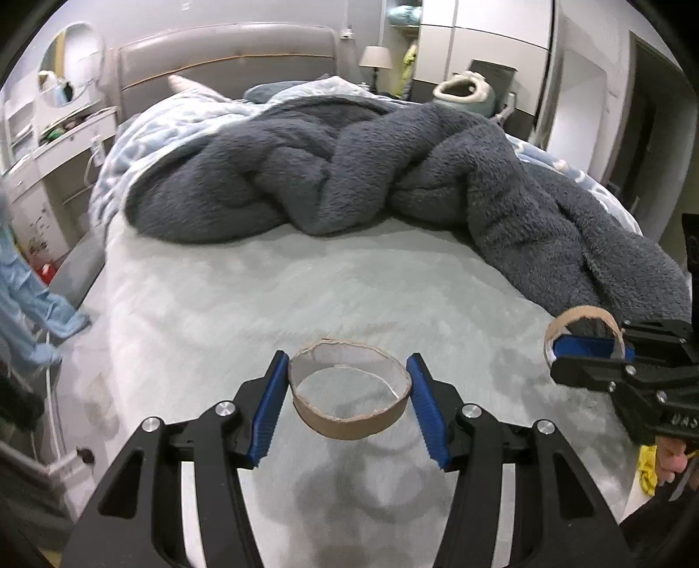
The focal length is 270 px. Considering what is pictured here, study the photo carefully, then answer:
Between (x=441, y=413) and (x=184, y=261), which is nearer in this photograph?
(x=441, y=413)

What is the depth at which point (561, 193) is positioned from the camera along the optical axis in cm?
27.1

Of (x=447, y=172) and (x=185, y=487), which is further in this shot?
(x=447, y=172)

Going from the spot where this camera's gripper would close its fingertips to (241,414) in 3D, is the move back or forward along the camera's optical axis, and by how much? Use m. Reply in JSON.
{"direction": "back", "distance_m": 0.057}

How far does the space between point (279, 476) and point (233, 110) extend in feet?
3.047

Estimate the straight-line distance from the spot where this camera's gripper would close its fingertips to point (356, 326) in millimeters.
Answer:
96

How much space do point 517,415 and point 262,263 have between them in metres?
0.286

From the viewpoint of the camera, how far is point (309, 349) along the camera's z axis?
0.123 meters

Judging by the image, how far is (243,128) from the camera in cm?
24.0

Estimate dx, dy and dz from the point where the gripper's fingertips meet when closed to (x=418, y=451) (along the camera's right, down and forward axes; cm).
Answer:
(4.8, 7.5, 2.2)

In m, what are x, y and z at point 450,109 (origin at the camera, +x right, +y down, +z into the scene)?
(0.134, -0.234, 0.273)

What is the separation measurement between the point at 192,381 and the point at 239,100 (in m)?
1.617

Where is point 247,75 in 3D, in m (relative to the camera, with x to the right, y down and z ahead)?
(-0.587, -1.254, 1.123)

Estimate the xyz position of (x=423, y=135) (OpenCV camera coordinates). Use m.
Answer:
(0.090, -0.182, 0.272)

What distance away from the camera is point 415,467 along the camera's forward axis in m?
0.145

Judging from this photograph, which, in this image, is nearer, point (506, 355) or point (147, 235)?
point (506, 355)

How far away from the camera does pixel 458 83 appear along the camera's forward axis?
1.289 m

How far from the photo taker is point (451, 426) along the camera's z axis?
70mm

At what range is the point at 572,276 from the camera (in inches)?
8.73

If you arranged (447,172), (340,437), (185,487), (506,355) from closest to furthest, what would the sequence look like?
(340,437)
(185,487)
(506,355)
(447,172)

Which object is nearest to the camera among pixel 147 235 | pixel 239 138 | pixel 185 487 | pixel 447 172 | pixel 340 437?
pixel 340 437

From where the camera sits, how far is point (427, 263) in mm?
294

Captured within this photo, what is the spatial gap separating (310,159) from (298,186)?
46mm

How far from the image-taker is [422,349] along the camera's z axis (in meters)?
0.213

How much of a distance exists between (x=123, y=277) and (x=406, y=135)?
0.396m

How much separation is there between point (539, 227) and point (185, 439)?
1.152ft

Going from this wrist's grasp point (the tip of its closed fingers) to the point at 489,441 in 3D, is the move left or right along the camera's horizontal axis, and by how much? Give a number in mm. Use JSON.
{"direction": "right", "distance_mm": 40}
